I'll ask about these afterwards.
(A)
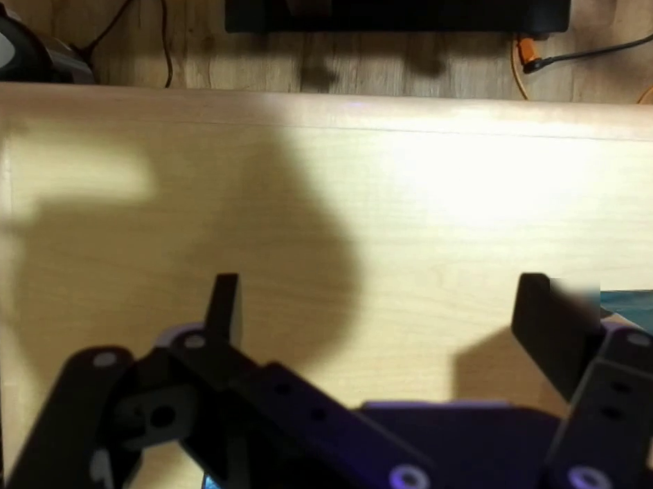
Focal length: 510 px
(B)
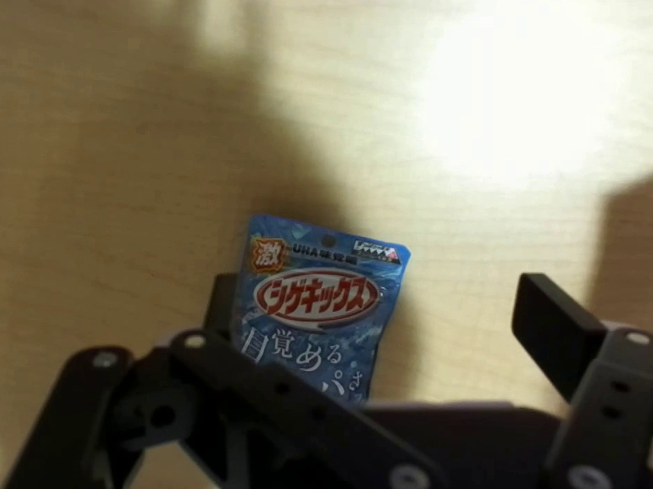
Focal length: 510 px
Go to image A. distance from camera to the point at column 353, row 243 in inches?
14.8

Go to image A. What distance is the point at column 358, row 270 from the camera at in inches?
14.9

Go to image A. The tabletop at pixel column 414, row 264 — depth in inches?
14.9

